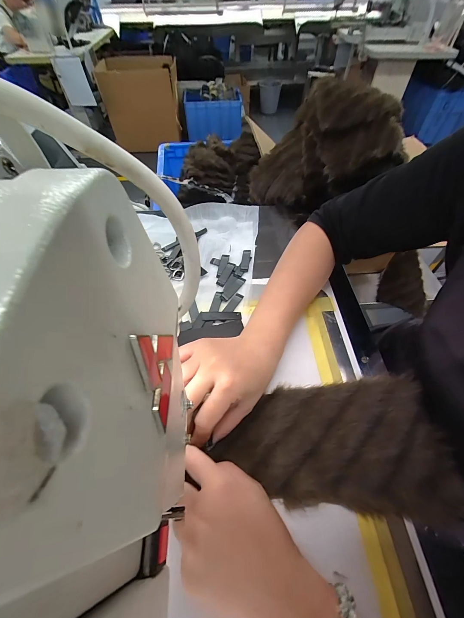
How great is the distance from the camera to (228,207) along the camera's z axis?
0.433m

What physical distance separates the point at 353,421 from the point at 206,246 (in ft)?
1.020

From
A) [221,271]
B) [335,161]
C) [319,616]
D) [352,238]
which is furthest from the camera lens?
[335,161]

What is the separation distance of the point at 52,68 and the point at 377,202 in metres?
2.547

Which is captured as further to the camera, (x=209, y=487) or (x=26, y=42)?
(x=26, y=42)

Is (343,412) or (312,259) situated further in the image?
(312,259)

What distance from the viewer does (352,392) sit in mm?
278

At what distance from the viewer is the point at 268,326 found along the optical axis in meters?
0.283

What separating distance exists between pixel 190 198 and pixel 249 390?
2.219 ft

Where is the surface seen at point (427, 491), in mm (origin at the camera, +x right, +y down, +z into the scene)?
(169, 157, 225)

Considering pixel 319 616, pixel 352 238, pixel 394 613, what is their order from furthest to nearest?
pixel 352 238
pixel 394 613
pixel 319 616

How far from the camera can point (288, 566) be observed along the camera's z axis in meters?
0.166

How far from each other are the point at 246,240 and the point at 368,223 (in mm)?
200

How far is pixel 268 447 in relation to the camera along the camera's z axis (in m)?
0.245

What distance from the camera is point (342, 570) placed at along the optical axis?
0.207 m

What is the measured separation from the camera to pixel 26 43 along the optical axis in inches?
70.18

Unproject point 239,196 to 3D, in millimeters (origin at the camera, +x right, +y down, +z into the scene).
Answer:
(21, -340, 797)

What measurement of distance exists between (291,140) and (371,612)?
0.643 meters

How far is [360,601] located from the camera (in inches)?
7.86

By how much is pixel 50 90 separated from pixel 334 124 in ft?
8.644

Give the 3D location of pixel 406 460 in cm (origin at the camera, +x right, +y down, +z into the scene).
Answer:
(15.9, 13.8, 23.9)

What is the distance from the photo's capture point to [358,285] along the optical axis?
763 mm

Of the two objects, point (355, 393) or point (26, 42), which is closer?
point (355, 393)
